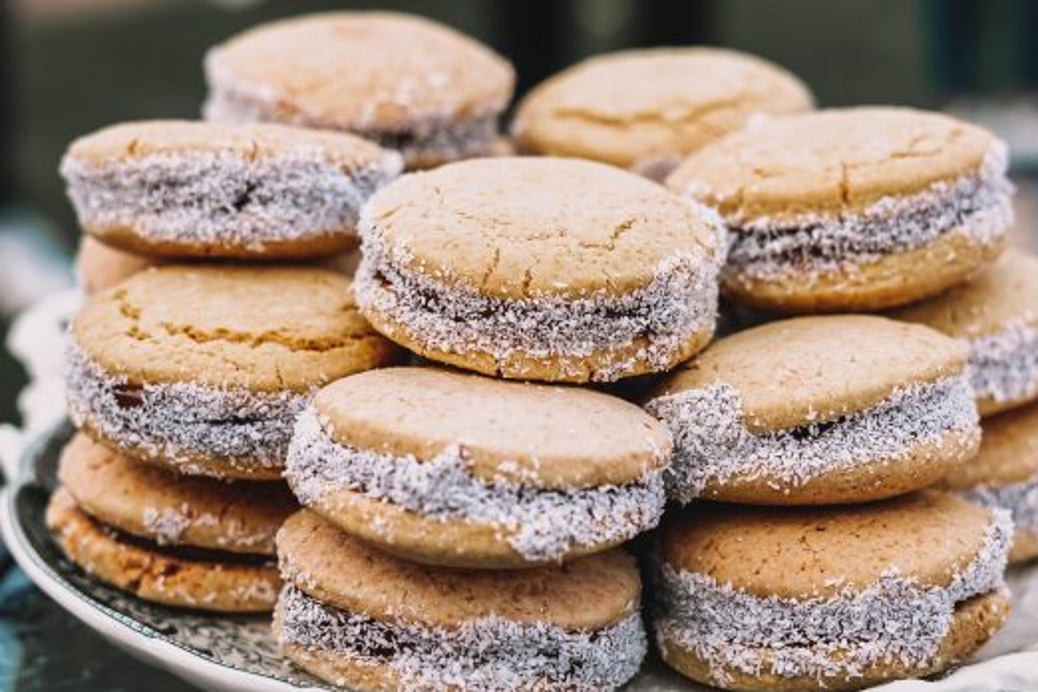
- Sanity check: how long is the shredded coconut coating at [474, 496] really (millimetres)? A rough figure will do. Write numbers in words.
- fifty-eight millimetres
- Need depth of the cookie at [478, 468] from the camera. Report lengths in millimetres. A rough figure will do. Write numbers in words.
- three hundred seventy-one millimetres
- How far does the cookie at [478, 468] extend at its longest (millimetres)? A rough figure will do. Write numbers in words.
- fifty-eight millimetres
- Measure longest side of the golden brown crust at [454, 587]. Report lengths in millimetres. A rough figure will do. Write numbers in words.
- fifty-eight millimetres
